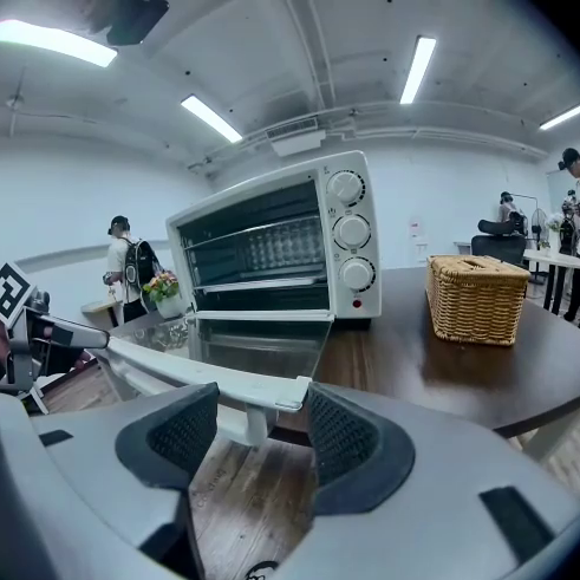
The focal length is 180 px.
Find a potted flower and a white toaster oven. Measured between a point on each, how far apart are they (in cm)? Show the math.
Potted flower: at (162, 288), depth: about 49.6 cm
White toaster oven: at (285, 245), depth: about 52.3 cm
Gap in the image plane: about 39.2 cm
Depth gap = 52.3 - 49.6 = 2.7 cm
Distance = sqrt(gap in the image plane^2 + depth gap^2) = sqrt(39.2^2 + 2.7^2) = 39.3 cm
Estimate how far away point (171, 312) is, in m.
0.534
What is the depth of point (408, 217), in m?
2.600
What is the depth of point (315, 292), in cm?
30.7
